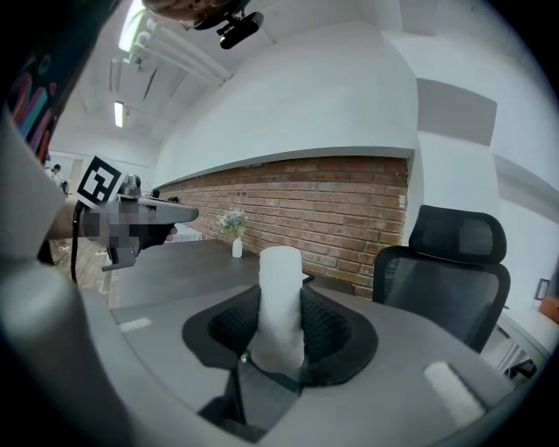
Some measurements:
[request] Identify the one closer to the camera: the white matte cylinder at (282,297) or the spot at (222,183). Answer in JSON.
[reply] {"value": "white matte cylinder at (282,297)"}
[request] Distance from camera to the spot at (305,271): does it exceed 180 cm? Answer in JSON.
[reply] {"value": false}
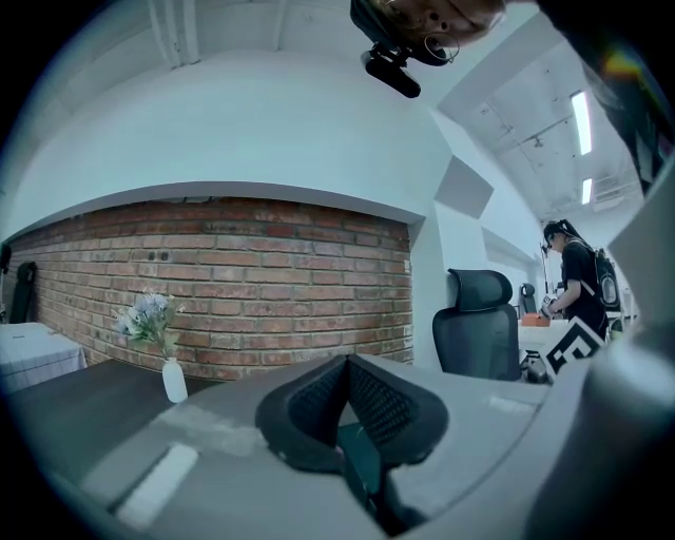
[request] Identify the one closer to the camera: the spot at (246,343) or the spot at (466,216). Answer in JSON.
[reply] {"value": "spot at (246,343)"}
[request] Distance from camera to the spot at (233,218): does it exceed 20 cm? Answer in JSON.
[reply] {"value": true}
